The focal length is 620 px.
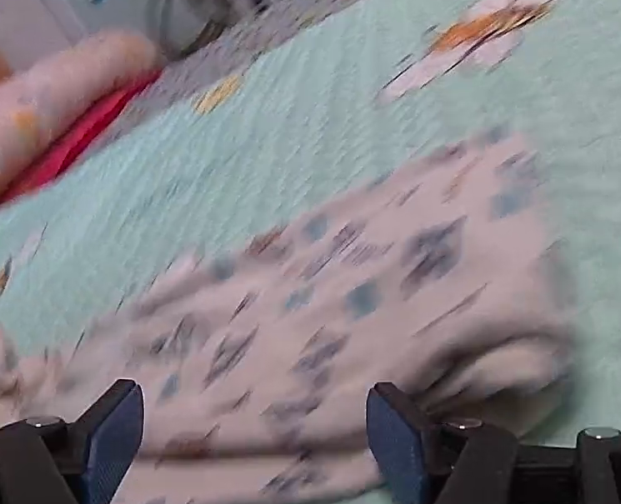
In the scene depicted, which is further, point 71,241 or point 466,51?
point 71,241

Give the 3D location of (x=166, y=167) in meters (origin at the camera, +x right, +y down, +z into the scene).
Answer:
(-0.144, -0.085, 0.610)

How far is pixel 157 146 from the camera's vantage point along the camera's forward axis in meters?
0.74

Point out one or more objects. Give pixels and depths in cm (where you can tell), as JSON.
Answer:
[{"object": "long patterned pillow", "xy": [25, 110], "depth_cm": 117.3}, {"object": "letter-printed garment", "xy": [325, 310]}]

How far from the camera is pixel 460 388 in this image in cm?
14.9

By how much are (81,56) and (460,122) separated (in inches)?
53.70

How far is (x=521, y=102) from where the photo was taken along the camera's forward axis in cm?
29.7

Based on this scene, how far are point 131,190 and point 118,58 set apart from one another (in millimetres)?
1059

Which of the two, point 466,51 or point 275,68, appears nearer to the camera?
point 466,51

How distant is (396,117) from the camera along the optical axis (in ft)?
1.25

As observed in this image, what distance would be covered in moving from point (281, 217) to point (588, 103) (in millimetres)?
180

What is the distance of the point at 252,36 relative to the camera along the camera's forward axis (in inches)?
47.06

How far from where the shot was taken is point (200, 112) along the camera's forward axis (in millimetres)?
777

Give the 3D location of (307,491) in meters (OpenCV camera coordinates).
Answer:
(0.000, 0.065, 0.160)

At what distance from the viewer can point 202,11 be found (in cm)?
239.7

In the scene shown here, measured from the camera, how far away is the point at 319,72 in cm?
58.7

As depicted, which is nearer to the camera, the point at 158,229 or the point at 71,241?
the point at 158,229

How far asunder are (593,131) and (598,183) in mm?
40
